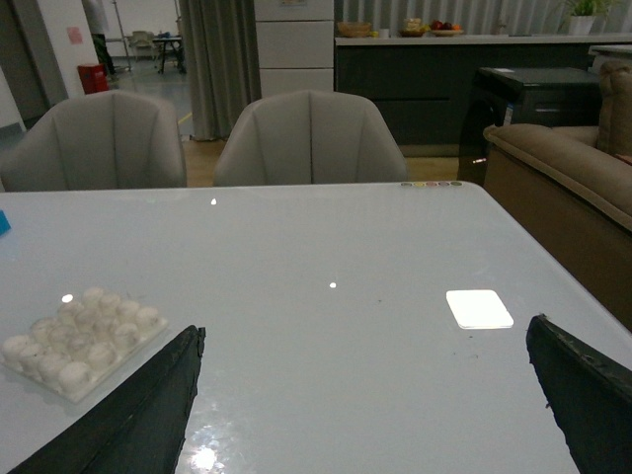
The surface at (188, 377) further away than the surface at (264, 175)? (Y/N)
N
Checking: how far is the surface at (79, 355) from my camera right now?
40.8 cm
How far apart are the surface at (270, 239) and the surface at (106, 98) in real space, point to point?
63.0 cm
